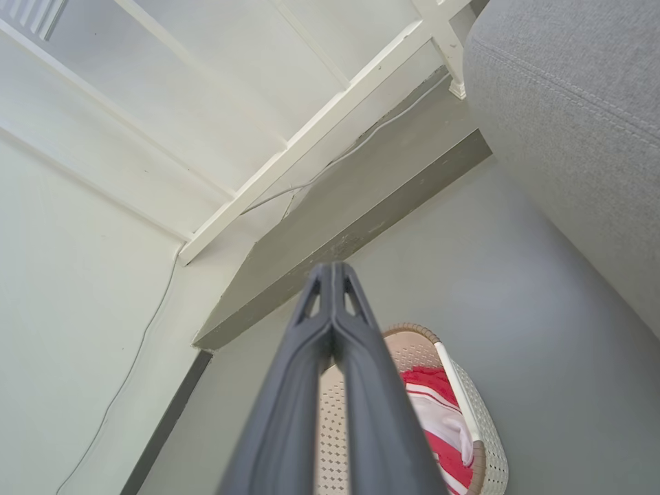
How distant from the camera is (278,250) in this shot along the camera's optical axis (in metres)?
0.941

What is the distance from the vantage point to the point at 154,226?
898mm

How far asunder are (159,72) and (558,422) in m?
1.042

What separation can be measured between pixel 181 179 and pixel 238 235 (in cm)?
23.5

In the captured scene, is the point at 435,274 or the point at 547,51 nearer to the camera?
the point at 547,51

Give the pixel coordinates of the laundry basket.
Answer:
[485, 426]

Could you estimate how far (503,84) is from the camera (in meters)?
0.315

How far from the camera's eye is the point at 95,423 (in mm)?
850

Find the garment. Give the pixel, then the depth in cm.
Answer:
(430,413), 41.7 cm

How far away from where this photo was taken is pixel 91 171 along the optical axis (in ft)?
2.602

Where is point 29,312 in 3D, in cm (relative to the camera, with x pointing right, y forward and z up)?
(-70.2, 74.5, -15.2)

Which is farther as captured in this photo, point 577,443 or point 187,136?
point 187,136

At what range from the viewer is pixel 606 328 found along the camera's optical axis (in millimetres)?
405

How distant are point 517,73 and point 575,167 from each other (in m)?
0.105

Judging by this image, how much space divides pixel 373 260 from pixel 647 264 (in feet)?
1.800

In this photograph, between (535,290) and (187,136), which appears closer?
(535,290)

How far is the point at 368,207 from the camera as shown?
29.61 inches

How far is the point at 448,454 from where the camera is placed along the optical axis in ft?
1.191

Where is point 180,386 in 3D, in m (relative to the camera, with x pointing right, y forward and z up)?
(-0.443, 0.981, -0.414)
